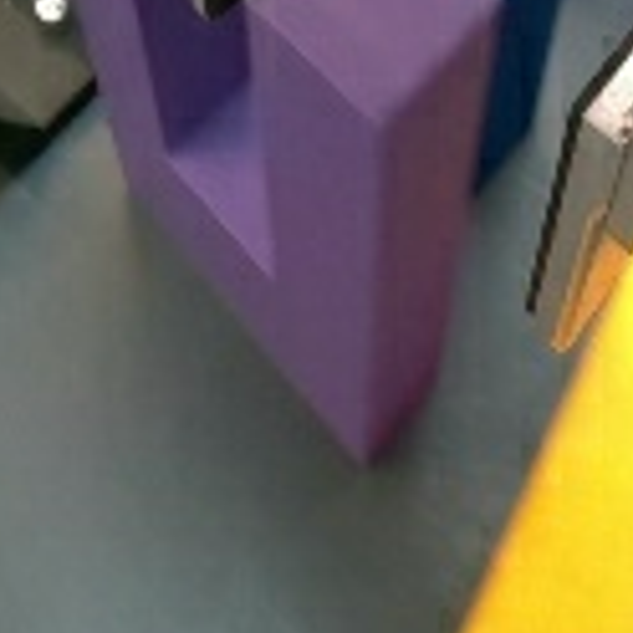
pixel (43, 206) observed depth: 24.2 cm.
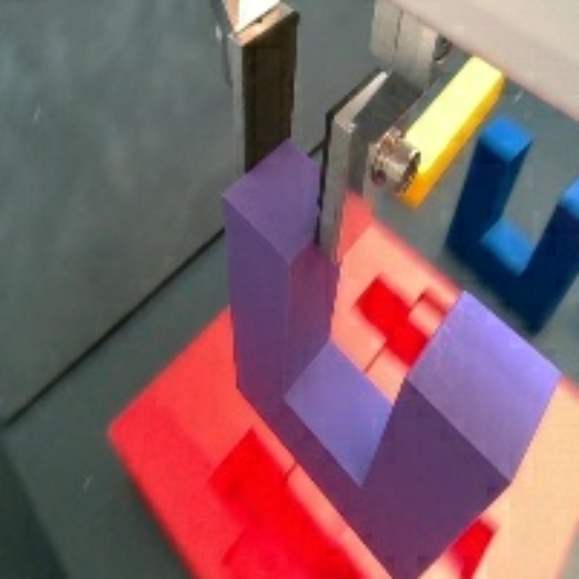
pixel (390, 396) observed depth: 30.9 cm.
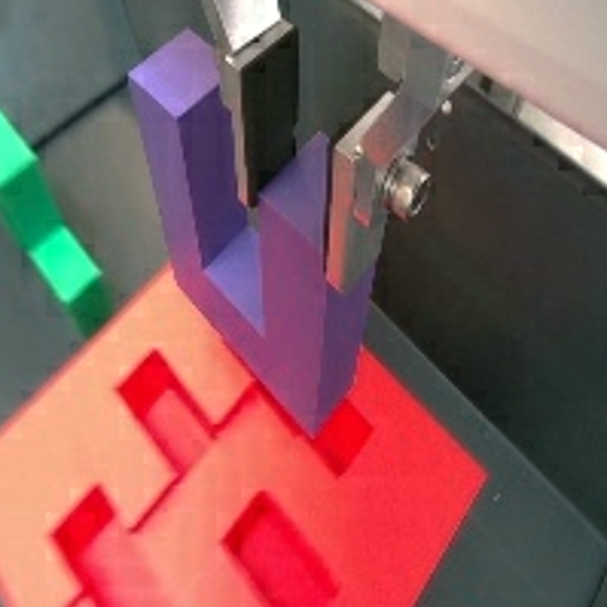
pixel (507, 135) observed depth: 26.2 cm.
